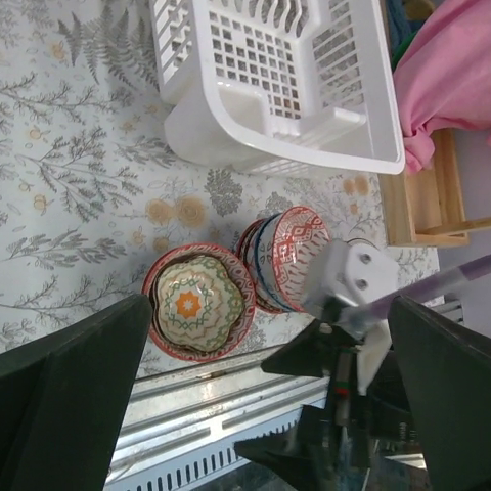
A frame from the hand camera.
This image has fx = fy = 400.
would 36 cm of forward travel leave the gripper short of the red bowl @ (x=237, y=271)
No.
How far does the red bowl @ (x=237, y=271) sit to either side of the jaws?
Left 3.8 cm.
